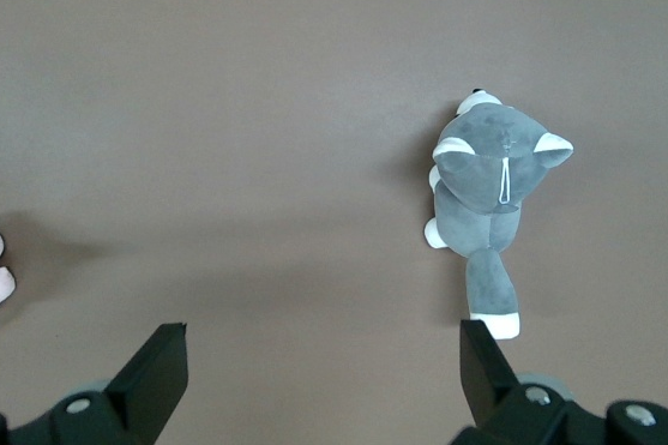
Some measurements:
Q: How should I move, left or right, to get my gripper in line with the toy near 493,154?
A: right
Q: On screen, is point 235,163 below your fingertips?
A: no
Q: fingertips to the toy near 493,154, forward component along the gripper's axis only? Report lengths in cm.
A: 29.9 centimeters
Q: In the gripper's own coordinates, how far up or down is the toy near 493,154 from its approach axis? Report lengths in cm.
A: up: 3.0 centimeters
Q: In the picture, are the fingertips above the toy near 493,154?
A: no
